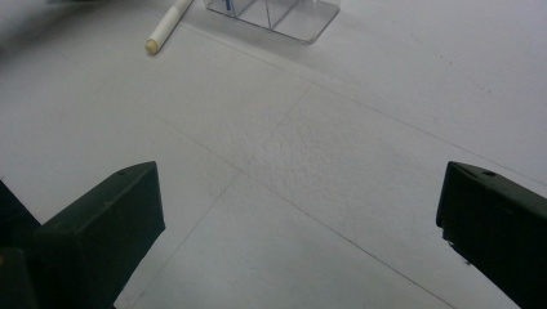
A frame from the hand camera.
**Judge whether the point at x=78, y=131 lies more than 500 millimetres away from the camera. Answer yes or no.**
No

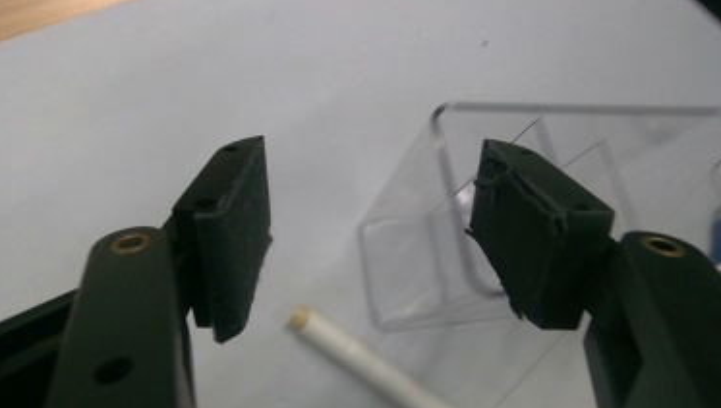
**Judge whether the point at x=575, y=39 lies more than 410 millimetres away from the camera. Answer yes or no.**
No

